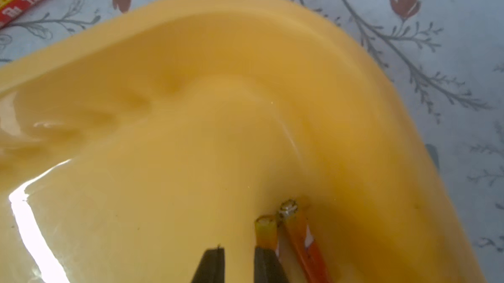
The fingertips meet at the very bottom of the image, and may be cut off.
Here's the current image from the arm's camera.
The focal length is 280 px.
What's the remaining forward stroke to the orange battery seen at (294, 215)? Answer in meters. Reply in plain English.
Answer:
0.027 metres more.
Tell me if the orange battery seen at (294, 215) is further right than the fingers.
Answer:
Yes.
